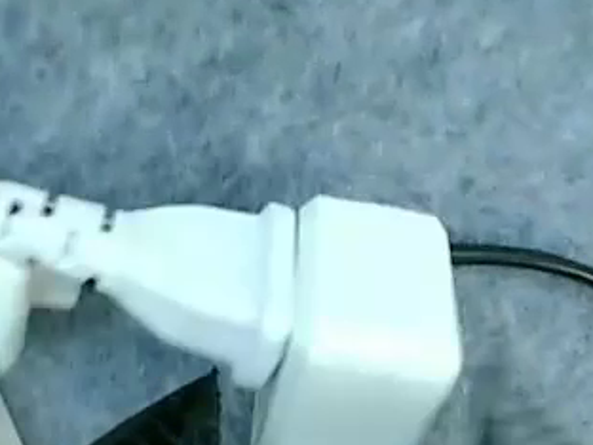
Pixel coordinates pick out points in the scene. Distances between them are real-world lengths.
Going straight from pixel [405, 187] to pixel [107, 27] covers 2 inches.
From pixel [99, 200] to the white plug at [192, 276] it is 1 inch.
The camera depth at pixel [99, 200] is 5 inches.
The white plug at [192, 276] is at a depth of 4 inches.
